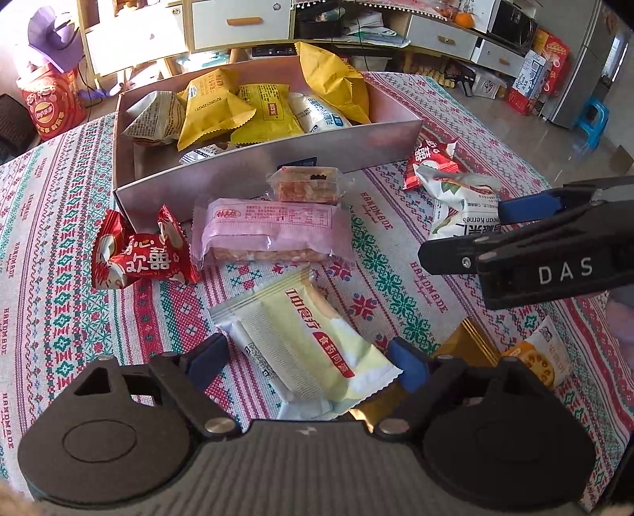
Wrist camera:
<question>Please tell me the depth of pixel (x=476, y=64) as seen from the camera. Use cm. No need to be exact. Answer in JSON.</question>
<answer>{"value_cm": 112}</answer>
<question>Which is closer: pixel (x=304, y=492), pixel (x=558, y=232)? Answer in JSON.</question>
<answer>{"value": "pixel (x=304, y=492)"}</answer>
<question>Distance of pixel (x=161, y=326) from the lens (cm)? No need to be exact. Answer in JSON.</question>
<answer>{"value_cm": 16}</answer>
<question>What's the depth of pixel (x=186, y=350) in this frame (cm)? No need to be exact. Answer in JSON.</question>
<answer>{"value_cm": 15}</answer>
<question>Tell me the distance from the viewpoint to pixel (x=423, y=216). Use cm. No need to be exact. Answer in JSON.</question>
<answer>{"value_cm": 22}</answer>
